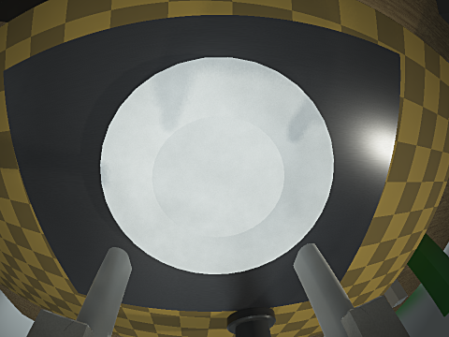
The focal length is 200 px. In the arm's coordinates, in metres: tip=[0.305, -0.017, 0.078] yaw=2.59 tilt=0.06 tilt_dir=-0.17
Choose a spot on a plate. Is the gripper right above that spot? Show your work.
Plate: at (217, 166)
Going straight down, the gripper lands at: (213, 183)
Error right in the picture: about 0.003 m
Error up in the picture: about 0.017 m
Picture right, in the arm's axes = (cos(yaw), sin(yaw)) = (cos(2.59), sin(2.59)) = (-0.852, 0.524)
Picture up, in the arm's axes = (-sin(yaw), cos(yaw)) = (-0.524, -0.852)
Move = error right * picture right + error up * picture up = 0.003 * (-0.852, 0.524) + 0.017 * (-0.524, -0.852) = (-0.011, -0.013) m
Target = tip + move = (0.305, -0.017) + (-0.011, -0.013) = (0.294, -0.030) m
Length of the move = sqrt((-0.011)^2 + (-0.013)^2) = 0.017 m
Lined up (within 0.02 m)? 0.017 < 0.02, so yes
